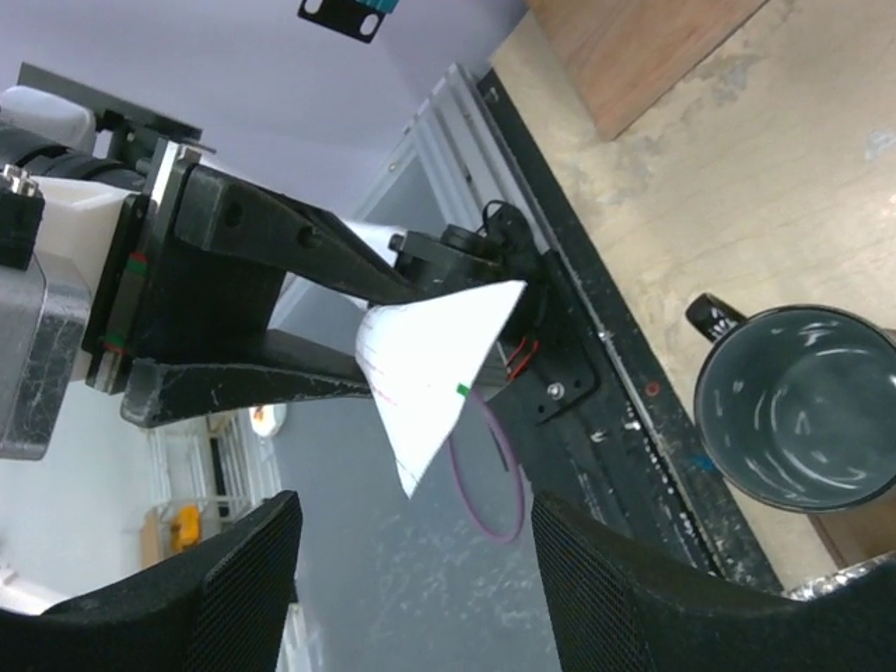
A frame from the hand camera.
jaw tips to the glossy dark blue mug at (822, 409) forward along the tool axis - 12.9 centimeters
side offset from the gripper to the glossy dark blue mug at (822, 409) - Right: 21.6 centimeters
